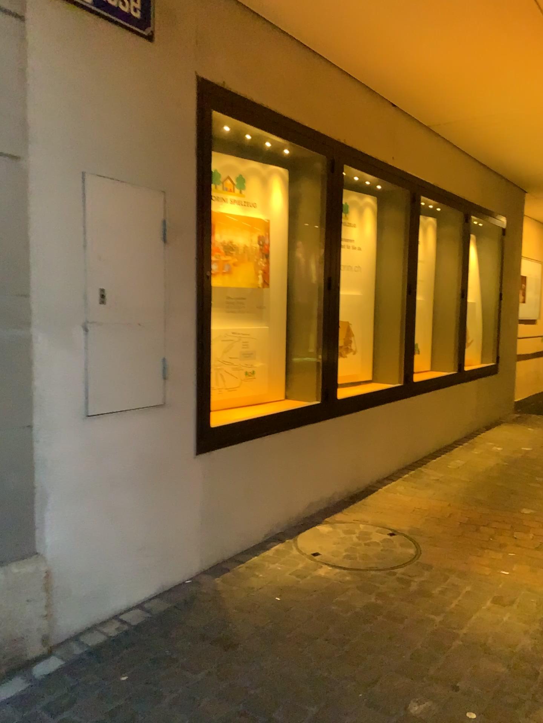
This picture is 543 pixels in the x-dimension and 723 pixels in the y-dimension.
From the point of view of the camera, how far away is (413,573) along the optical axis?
9.10 feet

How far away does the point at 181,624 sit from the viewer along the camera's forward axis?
90.4 inches

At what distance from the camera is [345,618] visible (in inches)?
92.5

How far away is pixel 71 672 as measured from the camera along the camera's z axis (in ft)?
6.57

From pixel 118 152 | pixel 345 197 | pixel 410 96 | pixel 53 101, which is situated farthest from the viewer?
pixel 345 197

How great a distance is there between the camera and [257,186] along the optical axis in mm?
3471

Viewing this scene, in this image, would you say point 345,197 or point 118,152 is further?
point 345,197

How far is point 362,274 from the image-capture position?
4.54 meters

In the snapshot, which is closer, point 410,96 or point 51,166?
point 51,166

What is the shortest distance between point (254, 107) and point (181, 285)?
3.35 ft

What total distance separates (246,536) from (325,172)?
2.10 metres

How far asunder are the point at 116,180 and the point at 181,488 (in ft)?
4.38

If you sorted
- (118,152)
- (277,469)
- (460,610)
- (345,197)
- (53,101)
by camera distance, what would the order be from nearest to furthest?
(53,101) < (118,152) < (460,610) < (277,469) < (345,197)

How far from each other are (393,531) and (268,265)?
1681 mm

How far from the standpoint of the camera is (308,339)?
3.57 metres

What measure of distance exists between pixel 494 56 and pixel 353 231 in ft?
5.10

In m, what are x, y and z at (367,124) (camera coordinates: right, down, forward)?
(0.63, -1.48, 3.88)

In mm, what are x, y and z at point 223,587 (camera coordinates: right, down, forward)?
(-204, 1021, 2619)

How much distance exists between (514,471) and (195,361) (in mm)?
2867

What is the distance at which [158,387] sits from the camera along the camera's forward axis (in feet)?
8.32

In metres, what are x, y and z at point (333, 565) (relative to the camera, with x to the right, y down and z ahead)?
(0.30, 1.01, 2.86)

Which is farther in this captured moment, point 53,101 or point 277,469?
point 277,469

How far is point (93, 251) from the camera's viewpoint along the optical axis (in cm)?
221
